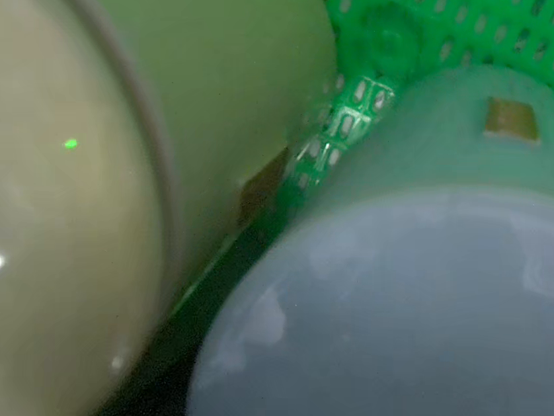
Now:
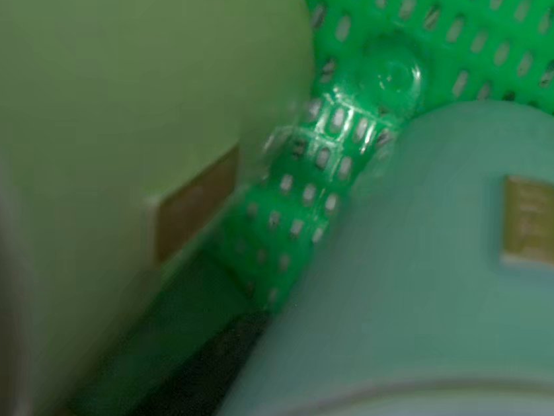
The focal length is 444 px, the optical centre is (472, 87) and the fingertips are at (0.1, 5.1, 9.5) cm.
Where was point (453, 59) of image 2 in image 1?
[440, 28]
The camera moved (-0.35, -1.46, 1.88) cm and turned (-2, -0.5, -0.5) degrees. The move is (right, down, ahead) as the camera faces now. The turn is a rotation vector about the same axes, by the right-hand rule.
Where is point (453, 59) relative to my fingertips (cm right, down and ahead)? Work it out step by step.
Same point in image 1: (440, 28)
Lens distortion: small
Corrected for the turn = (440, 28) rotated by (2, 0.5, 0.5) degrees = (444, 12)
Shift in y = 12 - 59 = -47 px
Pixels from centre = 12 - 87 = -75 px
Depth = (focal length × move down - pixels from centre × move ahead) / shift = (444 × (-1.46) - (-75) × 1.88) / (-47) = (-648.24 - (-141)) / (-47) = -507.24 / (-47) = 10.8 cm
Right of the camera = (x - centre x) × depth / focal length = (453 - 472) × 10.8 / 444 = -0.5 cm
Down from the camera = (y - centre y) × depth / focal length = (59 - 87) × 10.8 / 444 = -0.7 cm
From the fingertips = (right, down, depth) - fingertips = (-0.5, -0.7, 10.8) - (0.1, 5.1, 9.5) = (-0.6, -5.8, 1.3) cm
If I closed now, would that point be between the fingertips? no
